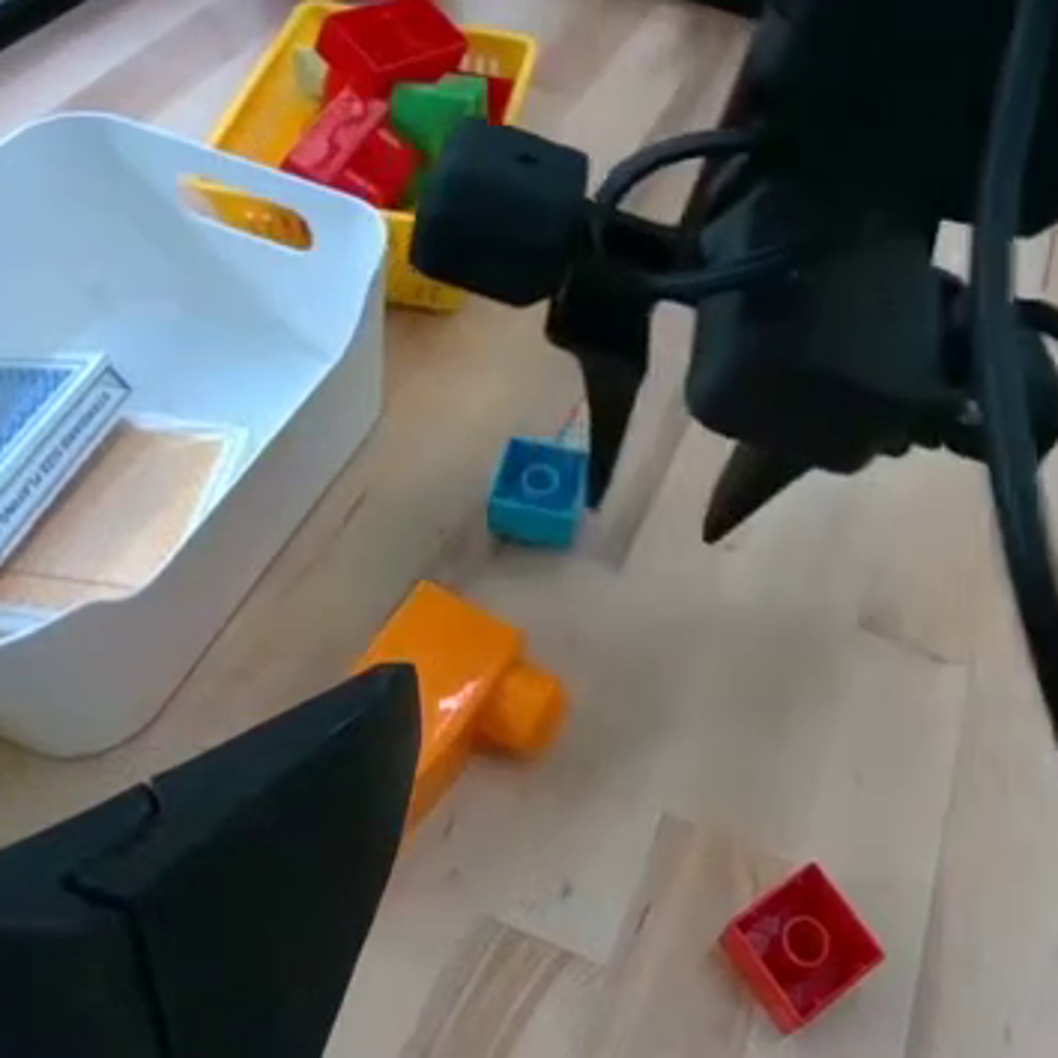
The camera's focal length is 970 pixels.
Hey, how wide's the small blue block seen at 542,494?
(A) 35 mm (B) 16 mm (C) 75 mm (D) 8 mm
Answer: (A)
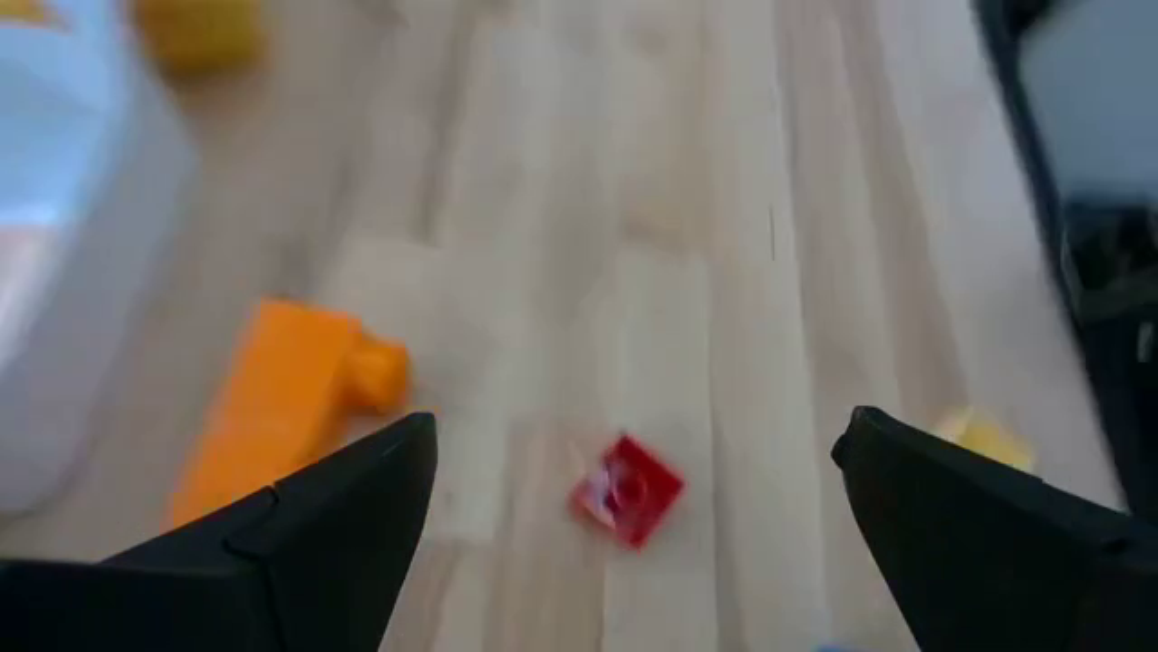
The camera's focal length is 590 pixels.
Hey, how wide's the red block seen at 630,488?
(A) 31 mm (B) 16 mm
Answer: (A)
